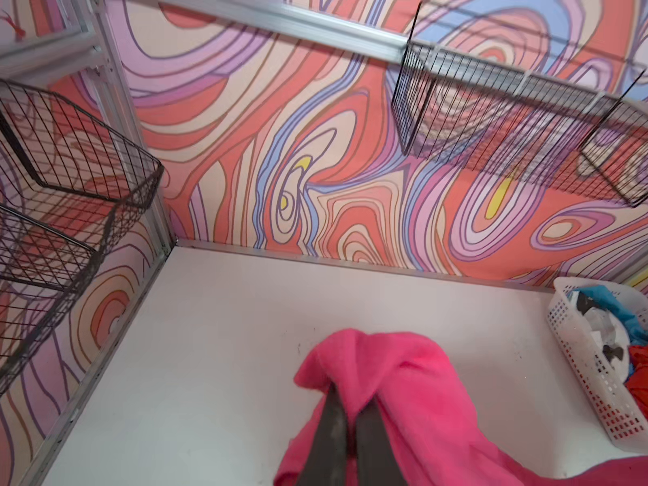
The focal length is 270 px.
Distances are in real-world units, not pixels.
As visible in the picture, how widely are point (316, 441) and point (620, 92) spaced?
27.59 inches

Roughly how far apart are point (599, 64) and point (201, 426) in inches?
33.15

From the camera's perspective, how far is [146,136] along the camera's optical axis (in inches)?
21.30

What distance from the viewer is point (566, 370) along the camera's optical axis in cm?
57.3

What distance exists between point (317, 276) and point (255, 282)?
14.2cm

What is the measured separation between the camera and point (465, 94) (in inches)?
17.99

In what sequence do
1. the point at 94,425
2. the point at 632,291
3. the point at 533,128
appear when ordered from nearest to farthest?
1. the point at 94,425
2. the point at 533,128
3. the point at 632,291

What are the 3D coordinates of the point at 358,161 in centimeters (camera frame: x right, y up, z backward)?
(7.2, 15.6, -55.3)

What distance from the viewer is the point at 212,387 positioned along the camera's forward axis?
1.565 ft

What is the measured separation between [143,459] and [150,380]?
0.10 meters

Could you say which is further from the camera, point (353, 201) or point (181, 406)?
point (353, 201)

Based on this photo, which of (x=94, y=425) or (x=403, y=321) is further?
(x=403, y=321)

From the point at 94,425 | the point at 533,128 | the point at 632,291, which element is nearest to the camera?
the point at 94,425

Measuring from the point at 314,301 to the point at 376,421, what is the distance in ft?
1.80

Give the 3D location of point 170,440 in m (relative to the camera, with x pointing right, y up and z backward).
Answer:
(-0.222, -0.271, -0.425)

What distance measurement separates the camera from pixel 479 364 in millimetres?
559

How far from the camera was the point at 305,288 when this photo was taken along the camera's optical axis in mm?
632

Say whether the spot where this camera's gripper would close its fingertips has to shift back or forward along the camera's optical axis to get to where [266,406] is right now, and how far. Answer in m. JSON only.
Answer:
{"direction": "forward", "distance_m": 0.372}

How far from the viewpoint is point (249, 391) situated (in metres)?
0.48

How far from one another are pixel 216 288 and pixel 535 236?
2.547ft

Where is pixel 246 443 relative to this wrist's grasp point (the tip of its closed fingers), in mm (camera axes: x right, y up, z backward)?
(-123, -236, -337)

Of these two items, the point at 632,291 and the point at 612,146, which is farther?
the point at 632,291

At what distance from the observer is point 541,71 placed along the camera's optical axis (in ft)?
1.39

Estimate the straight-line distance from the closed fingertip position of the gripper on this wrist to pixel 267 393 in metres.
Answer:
0.44

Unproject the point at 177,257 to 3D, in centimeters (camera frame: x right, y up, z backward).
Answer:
(-32.5, -3.0, -64.5)

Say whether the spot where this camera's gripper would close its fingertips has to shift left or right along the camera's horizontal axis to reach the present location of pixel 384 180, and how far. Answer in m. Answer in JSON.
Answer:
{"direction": "right", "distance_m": 0.124}

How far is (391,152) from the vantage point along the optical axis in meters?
0.54
